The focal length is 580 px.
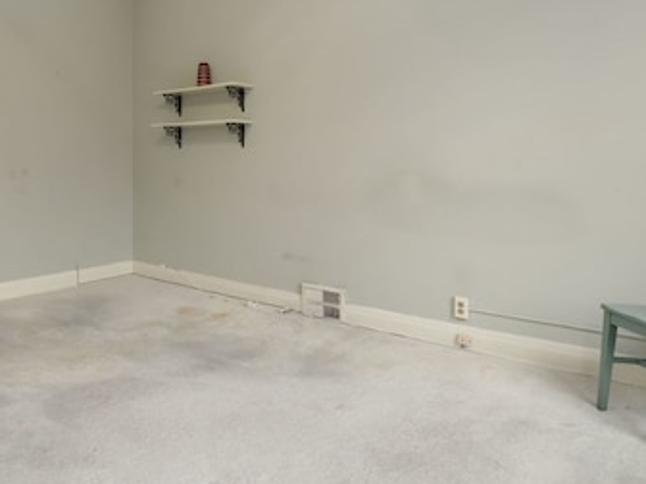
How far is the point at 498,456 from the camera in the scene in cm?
229

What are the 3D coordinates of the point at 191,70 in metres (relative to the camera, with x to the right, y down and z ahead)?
(-1.07, -1.39, 4.49)

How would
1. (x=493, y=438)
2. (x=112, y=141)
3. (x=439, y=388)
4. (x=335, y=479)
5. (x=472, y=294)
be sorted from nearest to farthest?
(x=335, y=479), (x=493, y=438), (x=439, y=388), (x=472, y=294), (x=112, y=141)

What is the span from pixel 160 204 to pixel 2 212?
128cm

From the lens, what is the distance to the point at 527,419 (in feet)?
8.58

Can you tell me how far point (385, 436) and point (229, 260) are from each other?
2.35 meters

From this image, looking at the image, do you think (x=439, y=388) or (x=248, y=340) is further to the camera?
(x=248, y=340)

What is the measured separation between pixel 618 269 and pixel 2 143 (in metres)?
3.96

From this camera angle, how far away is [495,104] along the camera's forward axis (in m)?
3.22

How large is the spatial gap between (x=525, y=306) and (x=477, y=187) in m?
0.66

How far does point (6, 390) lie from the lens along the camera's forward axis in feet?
8.32

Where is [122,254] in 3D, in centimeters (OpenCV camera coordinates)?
(-180, 11, 500)

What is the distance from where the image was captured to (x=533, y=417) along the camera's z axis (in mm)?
2635

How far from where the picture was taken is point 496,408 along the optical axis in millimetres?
2707

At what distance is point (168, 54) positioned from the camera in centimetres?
461

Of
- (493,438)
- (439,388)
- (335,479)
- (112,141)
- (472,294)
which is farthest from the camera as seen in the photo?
(112,141)

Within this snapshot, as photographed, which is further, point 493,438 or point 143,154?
point 143,154

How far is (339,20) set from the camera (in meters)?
3.67

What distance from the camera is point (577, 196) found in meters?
3.06

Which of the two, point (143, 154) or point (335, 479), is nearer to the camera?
point (335, 479)

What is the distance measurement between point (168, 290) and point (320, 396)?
218cm

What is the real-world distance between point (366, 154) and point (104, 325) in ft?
6.46

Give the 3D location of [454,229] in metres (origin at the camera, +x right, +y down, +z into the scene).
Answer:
(0.71, -0.08, 3.43)
